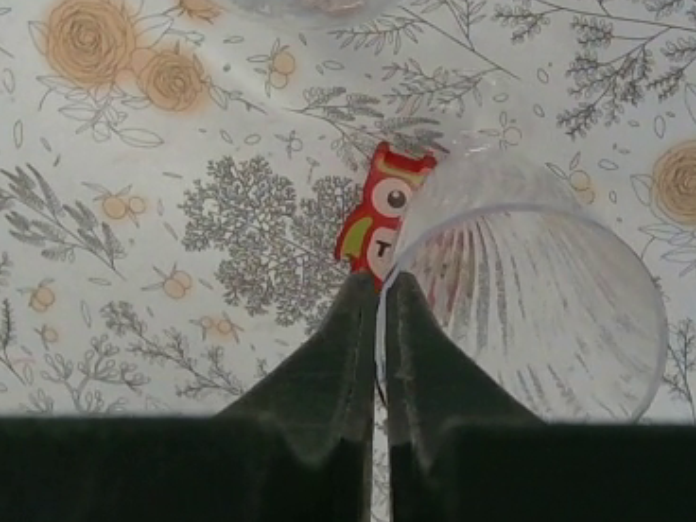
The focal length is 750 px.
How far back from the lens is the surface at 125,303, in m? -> 0.371 metres from the camera.
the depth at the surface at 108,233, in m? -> I'd say 0.360 metres.
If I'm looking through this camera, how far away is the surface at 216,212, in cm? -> About 35.1 centimetres.
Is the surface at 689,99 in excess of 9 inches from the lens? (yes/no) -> yes
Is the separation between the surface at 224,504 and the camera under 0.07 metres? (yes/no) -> yes
